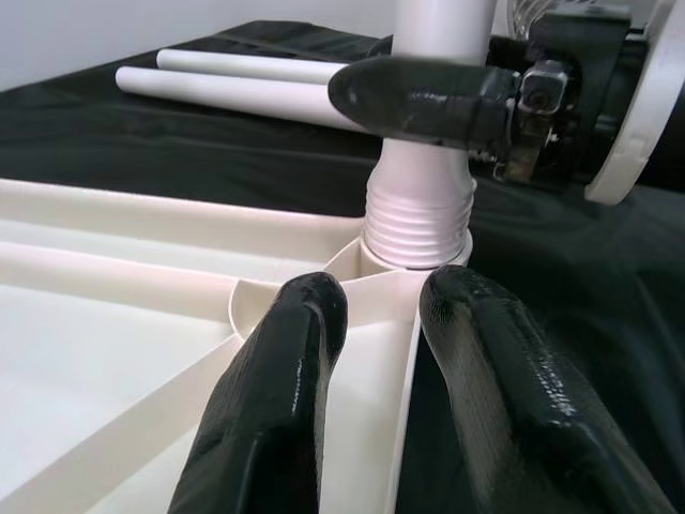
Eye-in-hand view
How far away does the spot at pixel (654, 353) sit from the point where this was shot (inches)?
7.7 in
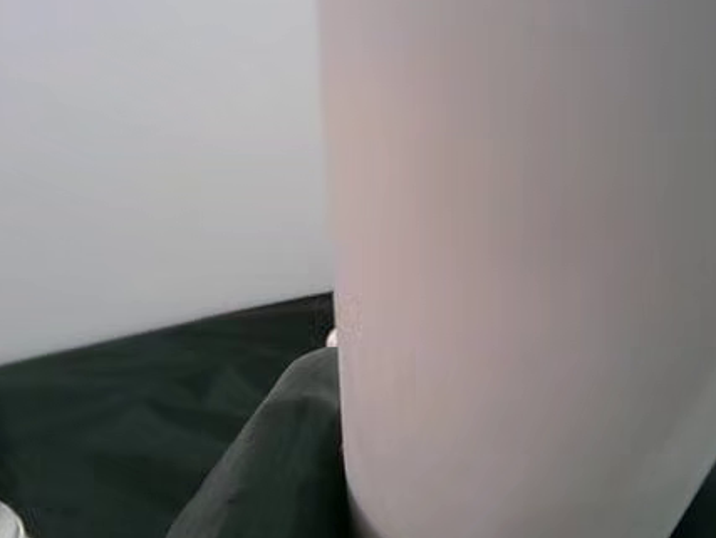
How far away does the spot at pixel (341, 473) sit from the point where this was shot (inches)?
2.6 in
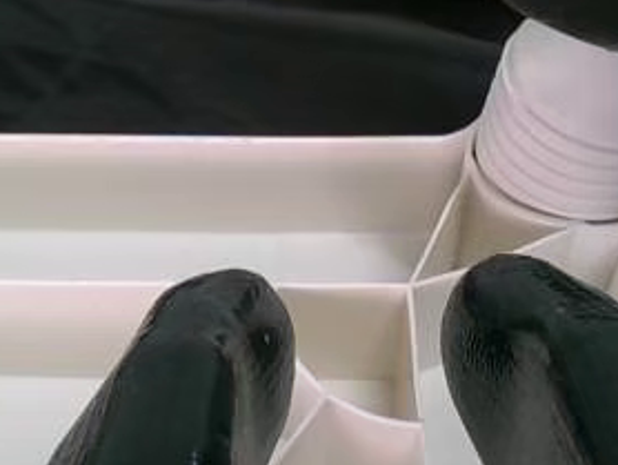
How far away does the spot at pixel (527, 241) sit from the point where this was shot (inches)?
8.7 in
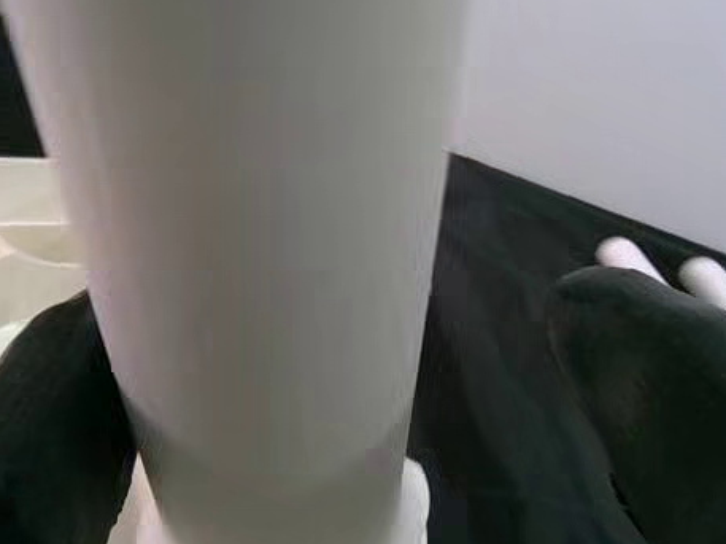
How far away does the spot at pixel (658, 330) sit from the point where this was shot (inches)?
3.1 in
